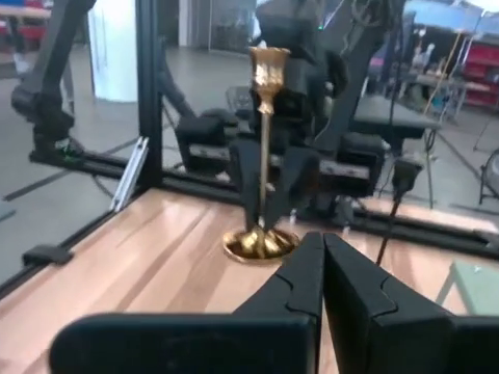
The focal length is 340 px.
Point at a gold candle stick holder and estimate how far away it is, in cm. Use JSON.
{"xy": [256, 247], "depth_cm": 27.1}
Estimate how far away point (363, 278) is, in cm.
7.1
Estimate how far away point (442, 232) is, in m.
0.686
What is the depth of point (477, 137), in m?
4.888
